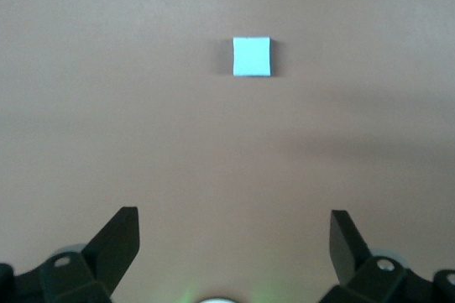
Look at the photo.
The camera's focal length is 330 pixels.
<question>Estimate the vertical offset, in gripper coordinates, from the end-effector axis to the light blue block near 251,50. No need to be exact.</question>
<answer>up: 12 cm</answer>
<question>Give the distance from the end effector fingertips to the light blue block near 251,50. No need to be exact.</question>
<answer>approximately 39 cm</answer>
